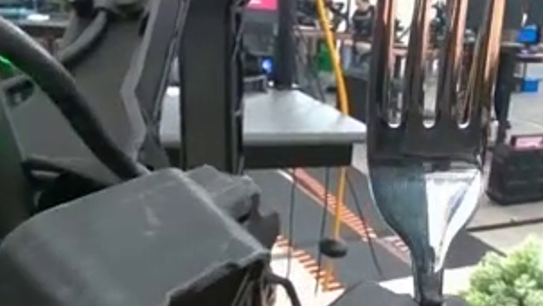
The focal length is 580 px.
Question: Say the depth of the fork seen at (427,144).
Answer: around 4.2 inches

Question: What is the depth value of the spot at pixel (531,173)?
Answer: around 145.8 inches

Question: What is the direct line distance between the fork seen at (427,144) and the spot at pixel (90,9)?
Answer: around 8.5 inches

Question: Find the distance between the spot at pixel (542,215) and the camera.
Answer: around 139.4 inches

Question: Now find how far the spot at pixel (378,110) is from the spot at pixel (407,27).
Answer: around 0.6 inches

